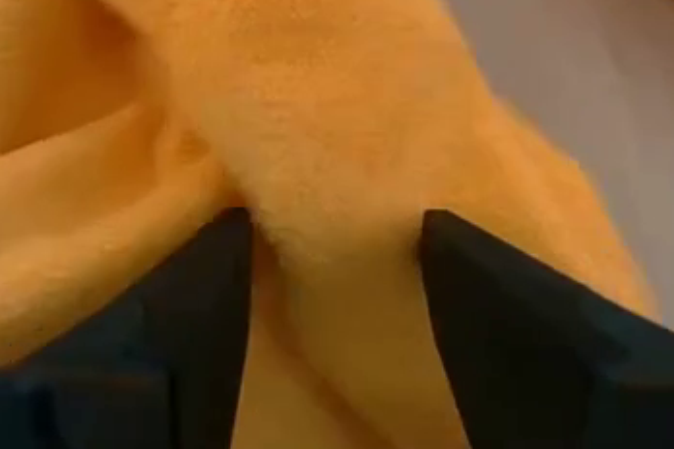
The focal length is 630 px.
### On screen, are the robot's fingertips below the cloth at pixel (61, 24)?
Yes

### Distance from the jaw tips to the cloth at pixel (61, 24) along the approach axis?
2.6 cm

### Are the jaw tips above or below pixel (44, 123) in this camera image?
Below

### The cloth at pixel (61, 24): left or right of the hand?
Left

